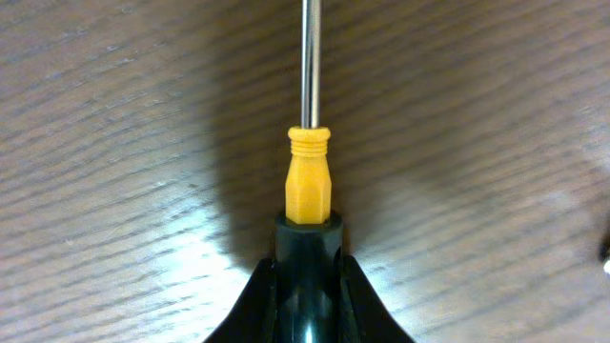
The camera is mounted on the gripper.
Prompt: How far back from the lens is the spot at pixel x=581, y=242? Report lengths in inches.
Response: It's roughly 3.7 in from the lens.

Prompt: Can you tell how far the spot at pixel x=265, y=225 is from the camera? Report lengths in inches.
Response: Approximately 3.7 in.

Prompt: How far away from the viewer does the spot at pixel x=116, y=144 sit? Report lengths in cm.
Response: I'd estimate 8.5 cm.

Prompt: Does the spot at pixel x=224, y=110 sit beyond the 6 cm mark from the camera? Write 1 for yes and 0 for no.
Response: 1

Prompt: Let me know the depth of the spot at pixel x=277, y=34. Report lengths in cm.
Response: The spot at pixel x=277, y=34 sits about 7.7 cm away.

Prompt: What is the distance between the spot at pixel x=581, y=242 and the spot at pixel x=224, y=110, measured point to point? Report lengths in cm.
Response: I'd say 11.4 cm.

